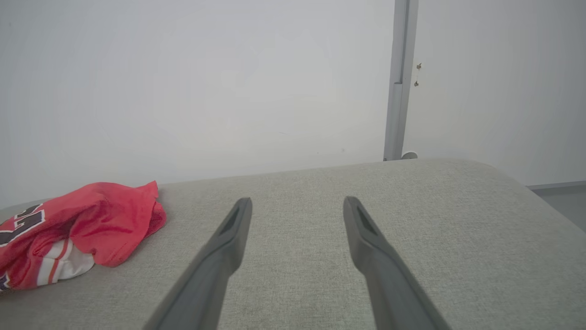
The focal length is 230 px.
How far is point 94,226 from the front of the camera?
10.43 inches

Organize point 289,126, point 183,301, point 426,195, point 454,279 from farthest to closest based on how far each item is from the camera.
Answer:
point 289,126 > point 426,195 > point 454,279 > point 183,301

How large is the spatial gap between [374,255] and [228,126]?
0.53 metres

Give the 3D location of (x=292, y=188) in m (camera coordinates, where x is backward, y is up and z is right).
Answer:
(-0.365, -0.039, 0.000)

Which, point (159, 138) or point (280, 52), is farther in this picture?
point (159, 138)

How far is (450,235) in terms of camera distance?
0.25 meters

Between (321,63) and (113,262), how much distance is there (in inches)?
19.12

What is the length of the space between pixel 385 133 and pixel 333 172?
26.0 centimetres

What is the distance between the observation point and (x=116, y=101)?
0.52 meters

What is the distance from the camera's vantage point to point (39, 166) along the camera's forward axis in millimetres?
603

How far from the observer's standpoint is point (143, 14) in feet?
1.42

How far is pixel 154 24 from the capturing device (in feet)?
1.45

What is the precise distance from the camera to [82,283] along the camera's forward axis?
245 millimetres

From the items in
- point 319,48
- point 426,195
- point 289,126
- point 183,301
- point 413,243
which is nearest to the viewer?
point 183,301

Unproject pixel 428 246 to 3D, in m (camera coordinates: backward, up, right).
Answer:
(-0.242, -0.090, 0.148)

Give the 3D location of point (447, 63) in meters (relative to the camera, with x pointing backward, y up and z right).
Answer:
(-0.538, 0.244, 0.377)

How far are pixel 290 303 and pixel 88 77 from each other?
62.5 centimetres

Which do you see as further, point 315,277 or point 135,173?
point 135,173

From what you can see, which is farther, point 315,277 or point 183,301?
point 315,277

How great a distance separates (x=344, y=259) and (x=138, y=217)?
26.5 centimetres

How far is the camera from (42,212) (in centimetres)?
25.0

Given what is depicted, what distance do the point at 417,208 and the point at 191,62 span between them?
19.86 inches

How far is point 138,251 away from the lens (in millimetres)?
276
